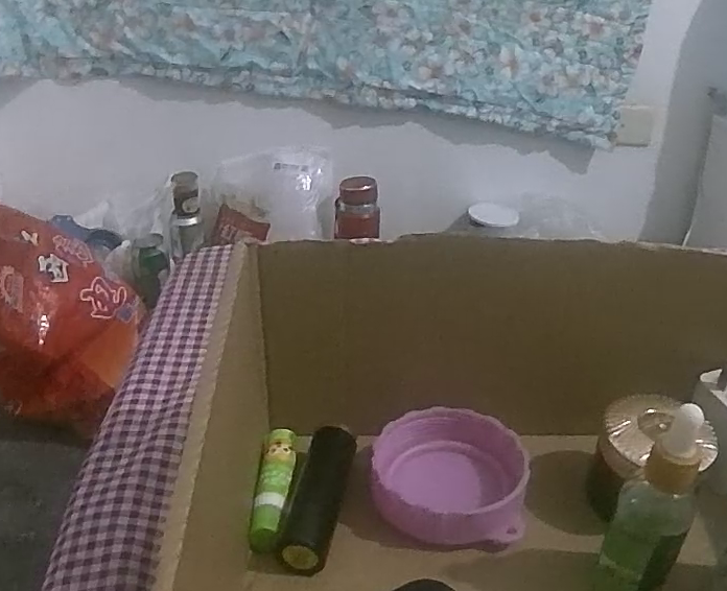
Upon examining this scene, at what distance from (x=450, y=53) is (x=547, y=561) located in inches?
48.94

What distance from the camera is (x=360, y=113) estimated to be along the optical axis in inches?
58.23

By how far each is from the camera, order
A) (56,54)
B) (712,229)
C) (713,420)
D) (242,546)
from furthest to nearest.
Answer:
(712,229)
(56,54)
(713,420)
(242,546)

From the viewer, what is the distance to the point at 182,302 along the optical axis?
0.52 metres

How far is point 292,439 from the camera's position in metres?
0.36

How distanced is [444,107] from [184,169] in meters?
0.52

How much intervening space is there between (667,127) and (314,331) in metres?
1.38

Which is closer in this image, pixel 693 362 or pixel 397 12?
pixel 693 362

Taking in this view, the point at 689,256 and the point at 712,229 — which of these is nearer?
the point at 689,256

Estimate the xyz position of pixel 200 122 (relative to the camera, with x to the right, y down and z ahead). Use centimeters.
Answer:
(-31.4, -34.2, 146.1)

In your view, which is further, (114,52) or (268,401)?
(114,52)

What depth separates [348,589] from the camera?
30.6cm

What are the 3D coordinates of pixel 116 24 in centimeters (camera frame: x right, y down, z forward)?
(-45.1, -51.7, 133.0)

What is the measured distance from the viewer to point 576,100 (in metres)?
1.48

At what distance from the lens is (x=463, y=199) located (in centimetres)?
159.1

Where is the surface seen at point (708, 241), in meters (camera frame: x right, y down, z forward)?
(0.732, -0.137, 1.544)

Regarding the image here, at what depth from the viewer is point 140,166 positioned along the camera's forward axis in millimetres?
1492

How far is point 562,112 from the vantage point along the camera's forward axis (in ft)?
4.89

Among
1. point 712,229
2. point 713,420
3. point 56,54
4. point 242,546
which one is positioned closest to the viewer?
point 242,546

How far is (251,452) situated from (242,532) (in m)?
0.04

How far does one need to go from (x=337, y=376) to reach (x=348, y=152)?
117.9cm

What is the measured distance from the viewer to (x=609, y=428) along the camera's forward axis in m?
0.33

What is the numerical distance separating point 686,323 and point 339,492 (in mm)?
195
